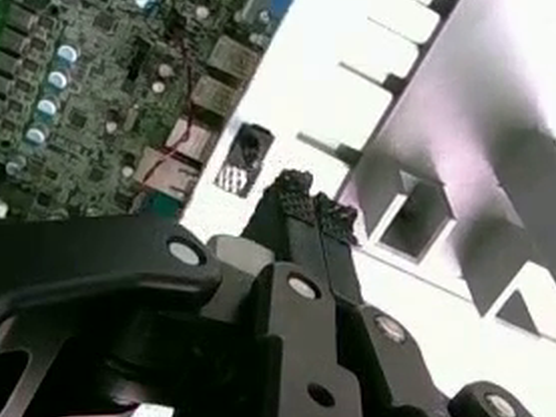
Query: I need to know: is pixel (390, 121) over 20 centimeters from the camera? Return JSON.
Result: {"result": true}
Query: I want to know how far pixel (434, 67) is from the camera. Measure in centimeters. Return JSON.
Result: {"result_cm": 36.5}
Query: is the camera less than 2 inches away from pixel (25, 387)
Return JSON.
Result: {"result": false}
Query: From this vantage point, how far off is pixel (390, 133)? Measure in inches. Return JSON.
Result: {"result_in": 14.9}
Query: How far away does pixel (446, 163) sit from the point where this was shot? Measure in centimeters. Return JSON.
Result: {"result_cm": 38.5}
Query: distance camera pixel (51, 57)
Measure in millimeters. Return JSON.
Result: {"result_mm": 344}
